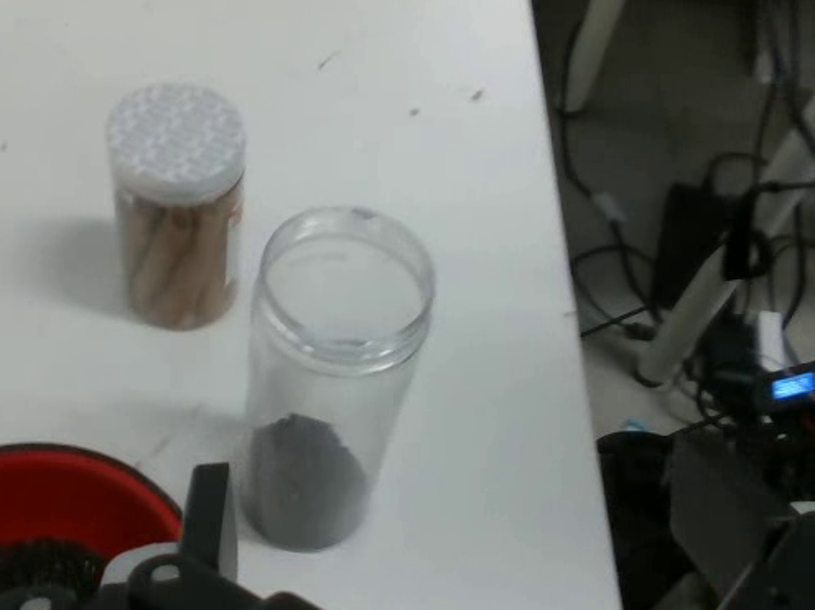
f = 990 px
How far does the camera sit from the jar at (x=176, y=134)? I'd say 45.3 centimeters.
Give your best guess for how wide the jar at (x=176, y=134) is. It measures about 5.9 centimeters.
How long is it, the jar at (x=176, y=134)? Roughly 12.8 centimeters.
